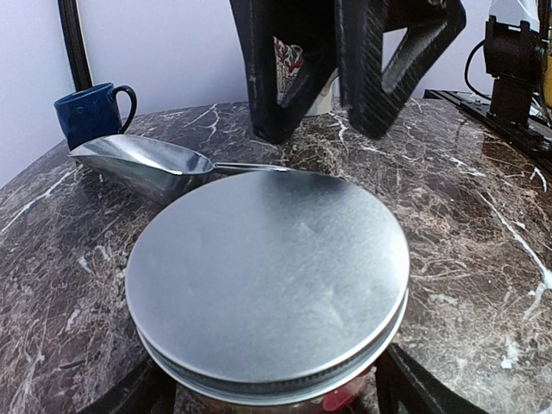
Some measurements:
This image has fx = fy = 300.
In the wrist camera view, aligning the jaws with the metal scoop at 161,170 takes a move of 76 millimetres left and 33 millimetres up.
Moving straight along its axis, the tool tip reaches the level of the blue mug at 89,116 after 275 millimetres.
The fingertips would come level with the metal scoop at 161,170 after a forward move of 120 millimetres.
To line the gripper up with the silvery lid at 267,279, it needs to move 3 millimetres left.
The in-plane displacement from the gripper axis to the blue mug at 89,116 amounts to 235 millimetres left and 66 millimetres up.
